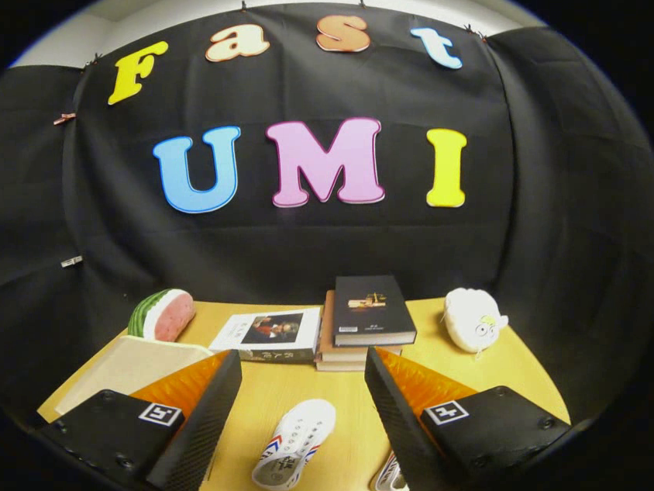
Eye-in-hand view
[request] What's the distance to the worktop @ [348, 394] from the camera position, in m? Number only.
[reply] 0.421
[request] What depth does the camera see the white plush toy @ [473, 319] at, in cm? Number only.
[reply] 48.6
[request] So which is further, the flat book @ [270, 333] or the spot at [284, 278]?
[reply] spot at [284, 278]
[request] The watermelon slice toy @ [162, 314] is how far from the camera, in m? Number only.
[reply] 0.539
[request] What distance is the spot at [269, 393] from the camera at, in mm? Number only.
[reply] 428
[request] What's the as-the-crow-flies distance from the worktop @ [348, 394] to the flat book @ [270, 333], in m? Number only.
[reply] 0.245
